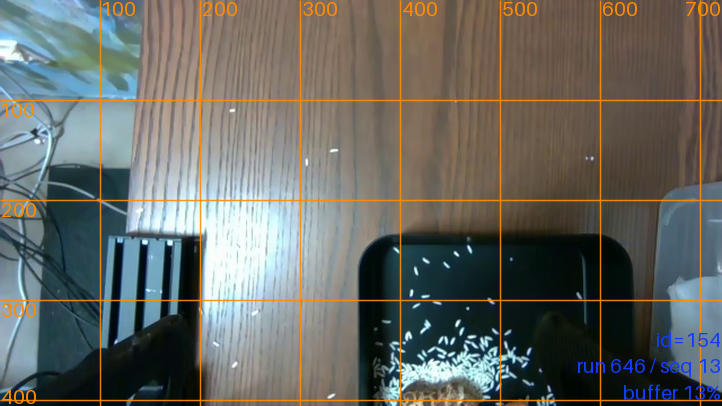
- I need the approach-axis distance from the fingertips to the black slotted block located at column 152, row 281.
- 15.5 centimeters
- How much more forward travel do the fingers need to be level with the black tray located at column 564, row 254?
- 16.9 centimeters
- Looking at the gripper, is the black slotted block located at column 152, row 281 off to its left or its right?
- Left
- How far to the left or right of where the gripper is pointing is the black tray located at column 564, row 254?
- Right: 15.8 centimeters
